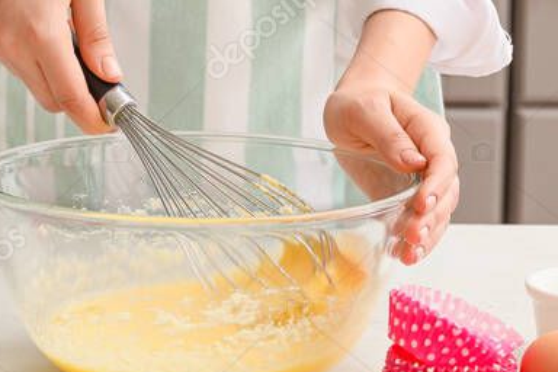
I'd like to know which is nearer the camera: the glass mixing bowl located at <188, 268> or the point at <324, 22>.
the glass mixing bowl located at <188, 268>
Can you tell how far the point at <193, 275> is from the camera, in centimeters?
137.3 cm
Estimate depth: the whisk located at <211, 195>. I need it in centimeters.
150.4 cm
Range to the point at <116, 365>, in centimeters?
136.2 cm
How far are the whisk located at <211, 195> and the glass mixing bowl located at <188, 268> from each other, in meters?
0.138 m
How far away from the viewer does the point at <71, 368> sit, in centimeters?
137.8 cm
